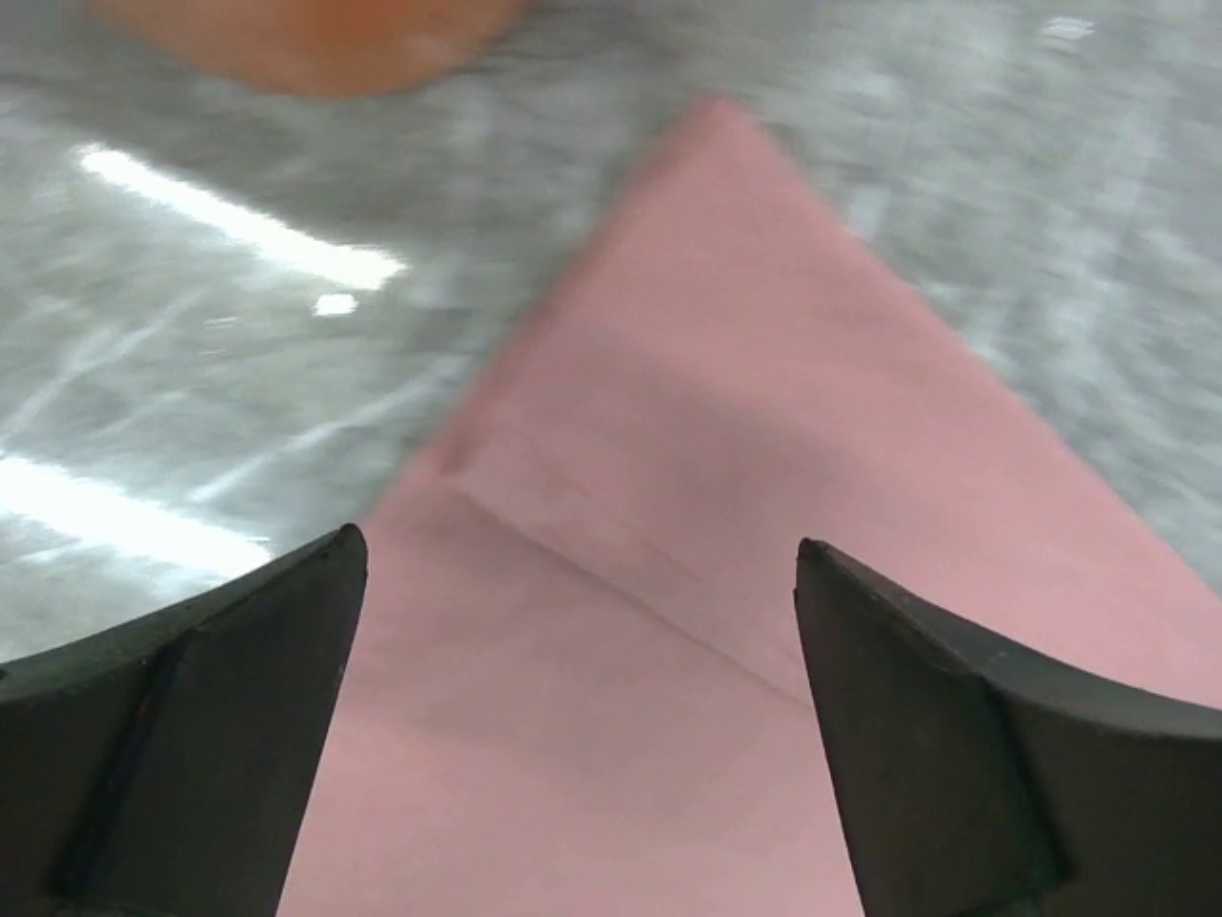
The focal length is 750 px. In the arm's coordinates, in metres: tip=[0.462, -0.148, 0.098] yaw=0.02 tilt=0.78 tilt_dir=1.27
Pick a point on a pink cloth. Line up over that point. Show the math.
Pink cloth: pixel (575, 734)
Going straight down, the gripper lands at: (509, 480)
Offset right in the image ≈ 0.021 m
Offset up in the image ≈ -0.087 m
Image right, in the arm's axes = (cos(yaw), sin(yaw)) = (cos(0.02), sin(0.02)) = (1.000, 0.020)
Image up, in the arm's axes = (-sin(yaw), cos(yaw)) = (-0.020, 1.000)
Move = offset right × image right + offset up × image up = 0.021 × (1.000, 0.020) + (-0.087) × (-0.020, 1.000) = (0.023, -0.087) m
Target = tip + move = (0.462, -0.148) + (0.023, -0.087) = (0.485, -0.235) m
Length of the move = √(0.023² + (-0.087)²) = 0.090 m
Lined up already (within 0.02 m)? 0.090 ≥ 0.02, so no
